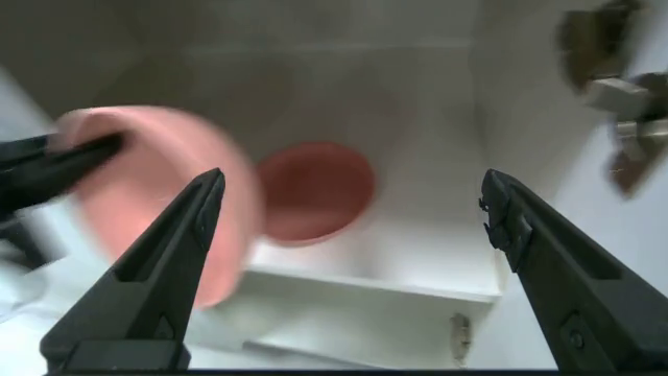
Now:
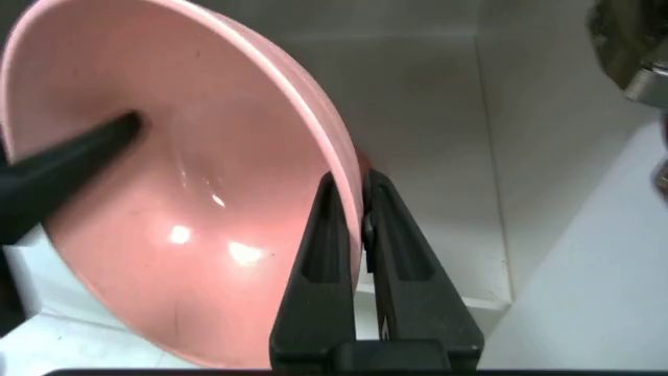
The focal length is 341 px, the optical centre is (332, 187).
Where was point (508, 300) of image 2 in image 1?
[496, 292]
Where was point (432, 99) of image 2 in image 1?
[427, 106]
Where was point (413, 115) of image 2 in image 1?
[409, 121]
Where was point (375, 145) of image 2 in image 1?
[372, 149]
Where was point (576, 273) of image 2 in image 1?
hidden
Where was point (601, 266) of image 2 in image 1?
hidden
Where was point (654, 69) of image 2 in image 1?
[602, 79]
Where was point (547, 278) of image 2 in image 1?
hidden
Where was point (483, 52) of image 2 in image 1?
[476, 62]
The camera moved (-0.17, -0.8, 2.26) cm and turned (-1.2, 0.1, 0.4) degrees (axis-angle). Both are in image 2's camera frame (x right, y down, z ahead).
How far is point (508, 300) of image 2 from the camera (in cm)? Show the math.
In image 1: (496, 292)
Lens distortion: small
Without the rotation = (496, 292) rotated by (1.2, -0.1, -0.4) degrees = (495, 283)
Shift in y = 283 − 300 = -17 px
Pixels from centre = 283 − 187 = 96 px
Depth = (focal length × move down − pixels from centre × move ahead) / shift = (341 × (-0.8) − 96 × 2.26) / (-17) = (-272.8 − 216.96) / (-17) = -489.76 / (-17) = 28.8 cm
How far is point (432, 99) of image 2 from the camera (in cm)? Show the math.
In image 1: (427, 106)
Lens distortion: small
Without the rotation = (427, 106) rotated by (1.2, -0.1, -0.4) degrees = (426, 98)
Shift in x = 426 − 432 = -6 px, too small to triangulate
Depth by eye ≈ 46.6 cm
